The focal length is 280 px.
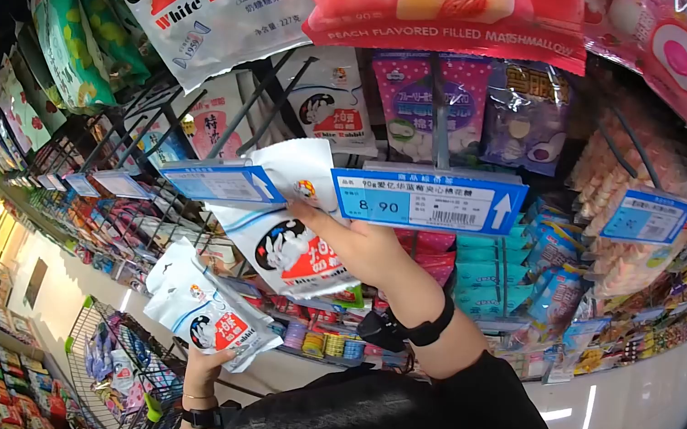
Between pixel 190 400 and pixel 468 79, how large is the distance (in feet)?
2.003

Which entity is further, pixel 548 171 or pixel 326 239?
pixel 548 171

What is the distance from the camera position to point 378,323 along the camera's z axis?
11.83 inches

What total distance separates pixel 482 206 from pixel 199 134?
1.304 feet

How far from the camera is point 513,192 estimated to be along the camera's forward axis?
0.391 ft

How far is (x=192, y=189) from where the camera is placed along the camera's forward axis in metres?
0.187

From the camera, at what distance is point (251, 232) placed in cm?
23.3

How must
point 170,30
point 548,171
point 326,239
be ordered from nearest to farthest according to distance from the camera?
point 170,30 → point 326,239 → point 548,171

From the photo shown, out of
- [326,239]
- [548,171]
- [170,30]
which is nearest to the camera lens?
[170,30]

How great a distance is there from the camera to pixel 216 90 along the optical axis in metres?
0.330

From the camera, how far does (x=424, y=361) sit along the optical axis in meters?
0.314

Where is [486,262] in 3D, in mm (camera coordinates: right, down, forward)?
(243, 81, 426)

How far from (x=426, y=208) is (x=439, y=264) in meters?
0.328

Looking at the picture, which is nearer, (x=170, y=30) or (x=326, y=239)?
(x=170, y=30)

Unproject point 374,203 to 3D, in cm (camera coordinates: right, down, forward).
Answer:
(1.7, -0.6, 15.3)

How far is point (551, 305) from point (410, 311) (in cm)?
32.9

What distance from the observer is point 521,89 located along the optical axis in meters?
0.299

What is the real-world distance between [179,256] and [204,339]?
12.9 centimetres

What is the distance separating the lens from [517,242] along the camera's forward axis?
0.434m

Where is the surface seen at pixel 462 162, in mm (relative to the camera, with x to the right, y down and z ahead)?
(175, -74, 376)

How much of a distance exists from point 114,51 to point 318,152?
211 millimetres

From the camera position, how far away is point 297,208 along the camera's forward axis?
230mm
